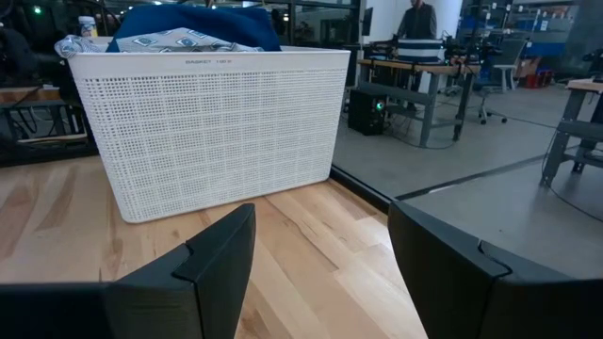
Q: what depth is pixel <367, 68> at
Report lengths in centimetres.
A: about 360.9 cm
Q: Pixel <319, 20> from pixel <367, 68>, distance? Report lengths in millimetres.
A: about 1260 mm
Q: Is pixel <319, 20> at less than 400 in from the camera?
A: yes
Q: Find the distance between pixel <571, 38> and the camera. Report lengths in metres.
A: about 4.972 m
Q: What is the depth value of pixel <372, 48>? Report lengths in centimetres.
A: about 360.5 cm
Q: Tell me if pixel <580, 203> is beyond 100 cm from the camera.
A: yes
